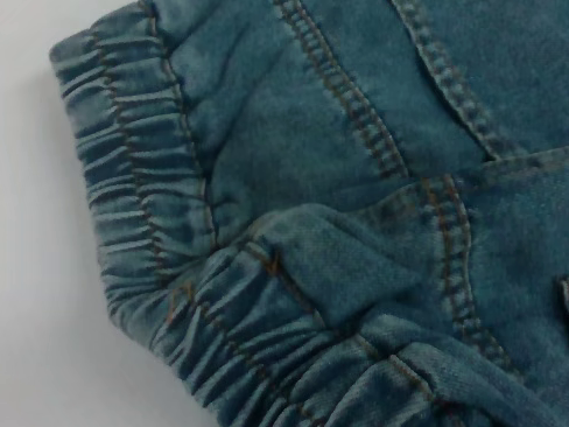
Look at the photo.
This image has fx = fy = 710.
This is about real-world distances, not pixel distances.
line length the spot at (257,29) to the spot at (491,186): 4.2 inches
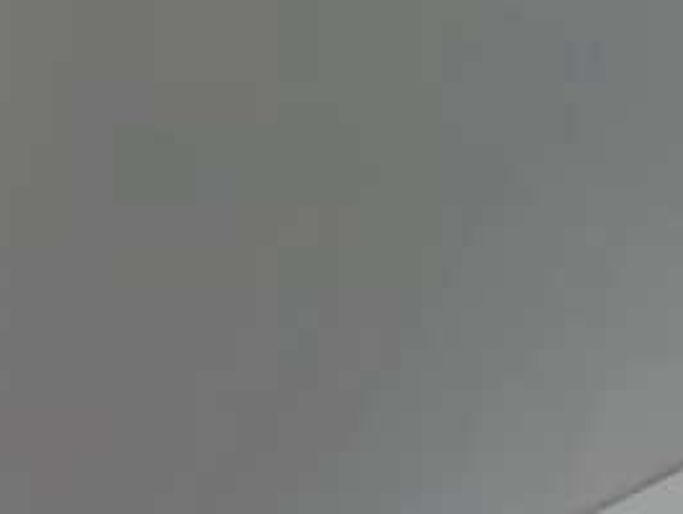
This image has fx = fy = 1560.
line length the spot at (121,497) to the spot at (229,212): 4.0 inches
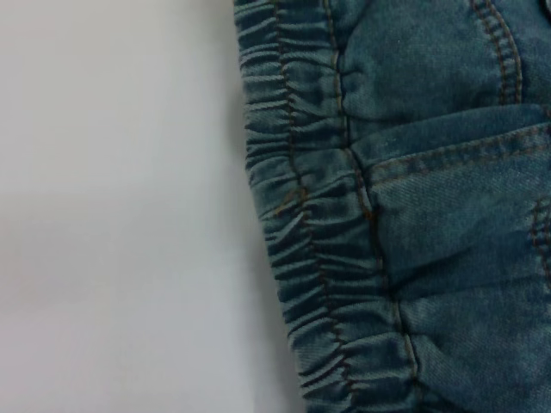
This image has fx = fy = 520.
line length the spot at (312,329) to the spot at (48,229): 4.7 inches
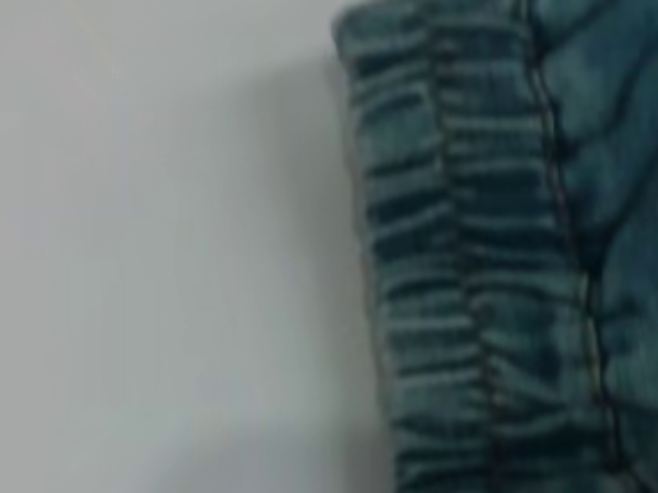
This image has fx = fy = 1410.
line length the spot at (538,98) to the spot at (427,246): 1.8 inches
